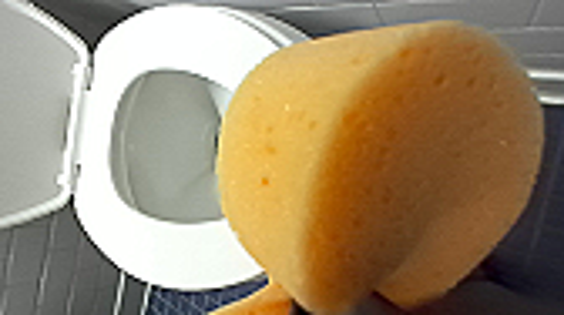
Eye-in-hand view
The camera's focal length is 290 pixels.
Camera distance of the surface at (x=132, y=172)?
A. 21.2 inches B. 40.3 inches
A
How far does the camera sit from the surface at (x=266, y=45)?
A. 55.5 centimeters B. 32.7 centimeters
B
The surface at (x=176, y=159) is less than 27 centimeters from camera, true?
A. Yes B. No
B
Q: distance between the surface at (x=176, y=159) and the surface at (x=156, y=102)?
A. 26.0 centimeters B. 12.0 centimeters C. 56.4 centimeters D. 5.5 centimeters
B
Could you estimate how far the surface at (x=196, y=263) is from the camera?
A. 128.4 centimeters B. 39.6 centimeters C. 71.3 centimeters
B
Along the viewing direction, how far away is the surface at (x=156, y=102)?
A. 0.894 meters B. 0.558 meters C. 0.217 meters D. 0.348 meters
B
